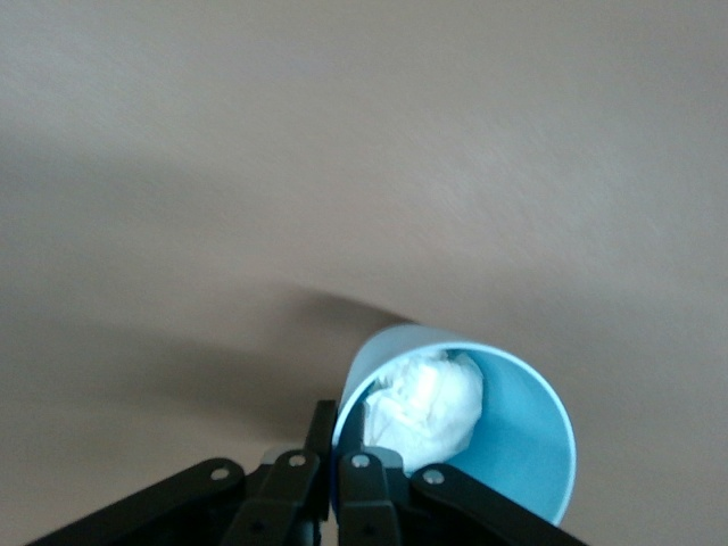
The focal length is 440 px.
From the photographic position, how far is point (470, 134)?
191 mm

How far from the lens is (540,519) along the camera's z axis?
0.097m

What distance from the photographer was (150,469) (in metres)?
0.200

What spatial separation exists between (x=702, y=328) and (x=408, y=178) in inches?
6.82

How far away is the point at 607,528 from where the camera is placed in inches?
9.51

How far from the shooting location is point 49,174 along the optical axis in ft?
0.564

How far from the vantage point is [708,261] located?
21.8cm

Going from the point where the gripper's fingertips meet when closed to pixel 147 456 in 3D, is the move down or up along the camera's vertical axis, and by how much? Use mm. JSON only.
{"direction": "down", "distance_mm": 19}

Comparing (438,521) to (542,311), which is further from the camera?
(542,311)

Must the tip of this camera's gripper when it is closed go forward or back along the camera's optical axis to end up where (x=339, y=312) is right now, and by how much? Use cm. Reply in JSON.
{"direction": "forward", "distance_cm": 3.4}

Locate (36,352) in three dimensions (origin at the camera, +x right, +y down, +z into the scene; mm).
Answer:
(-139, 31, 184)

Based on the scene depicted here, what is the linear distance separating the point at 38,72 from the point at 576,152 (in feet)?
0.729

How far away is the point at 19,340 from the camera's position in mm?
182

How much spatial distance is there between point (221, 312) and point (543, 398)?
0.133 meters

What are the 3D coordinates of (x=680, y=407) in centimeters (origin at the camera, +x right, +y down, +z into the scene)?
(16.7, 6.9, 23.3)

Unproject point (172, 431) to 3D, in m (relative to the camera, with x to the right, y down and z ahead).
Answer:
(-0.088, 0.070, 0.198)

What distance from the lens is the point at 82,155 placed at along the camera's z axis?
17.2 centimetres

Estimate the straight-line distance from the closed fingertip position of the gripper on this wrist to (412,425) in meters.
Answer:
0.031

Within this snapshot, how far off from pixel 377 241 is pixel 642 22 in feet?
0.494

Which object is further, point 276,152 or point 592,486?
point 592,486

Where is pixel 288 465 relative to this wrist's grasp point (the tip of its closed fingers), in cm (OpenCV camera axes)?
(-1.1, -1.2, -4.7)

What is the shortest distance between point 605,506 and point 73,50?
32.9 cm

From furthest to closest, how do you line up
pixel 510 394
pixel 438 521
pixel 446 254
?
1. pixel 446 254
2. pixel 510 394
3. pixel 438 521

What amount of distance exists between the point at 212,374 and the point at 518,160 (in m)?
0.166

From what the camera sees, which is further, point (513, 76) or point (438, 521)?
point (513, 76)

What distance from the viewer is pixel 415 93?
185mm

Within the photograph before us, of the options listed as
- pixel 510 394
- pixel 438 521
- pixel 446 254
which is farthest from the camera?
pixel 446 254
